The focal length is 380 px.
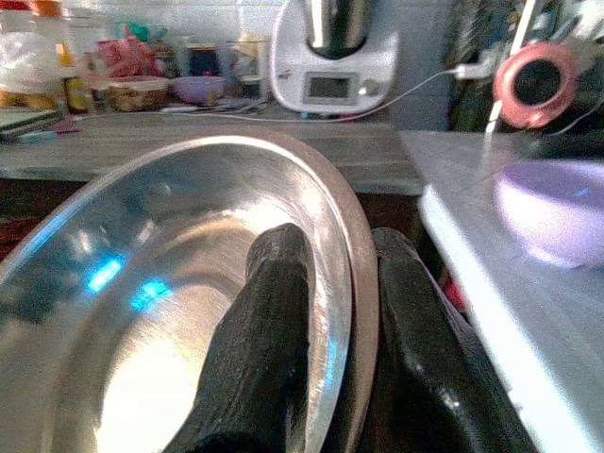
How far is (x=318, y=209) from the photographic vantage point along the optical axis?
0.363 ft

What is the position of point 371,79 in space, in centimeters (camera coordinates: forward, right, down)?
(78.7, 14.2, -29.0)

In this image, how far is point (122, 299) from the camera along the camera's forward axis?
16.4cm

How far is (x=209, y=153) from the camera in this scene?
0.146 metres

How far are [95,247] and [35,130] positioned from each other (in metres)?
0.685

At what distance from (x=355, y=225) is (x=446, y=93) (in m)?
0.971

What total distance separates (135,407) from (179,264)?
0.185 feet

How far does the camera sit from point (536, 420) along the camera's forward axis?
201 millimetres

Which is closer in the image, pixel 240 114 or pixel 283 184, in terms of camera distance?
pixel 283 184

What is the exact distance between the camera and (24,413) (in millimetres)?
136

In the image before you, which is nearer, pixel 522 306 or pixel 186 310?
pixel 186 310

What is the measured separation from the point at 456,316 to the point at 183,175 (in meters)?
0.123

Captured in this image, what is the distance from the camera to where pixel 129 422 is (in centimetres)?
13.5

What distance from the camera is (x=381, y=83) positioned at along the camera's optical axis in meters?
0.781

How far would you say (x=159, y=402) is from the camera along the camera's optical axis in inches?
5.25

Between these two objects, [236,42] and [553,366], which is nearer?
[553,366]

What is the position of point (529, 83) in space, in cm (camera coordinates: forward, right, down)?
(66.5, 39.8, -23.9)

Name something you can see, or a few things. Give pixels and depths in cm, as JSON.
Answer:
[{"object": "bowl", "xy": [142, 311], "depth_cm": 16.1}]
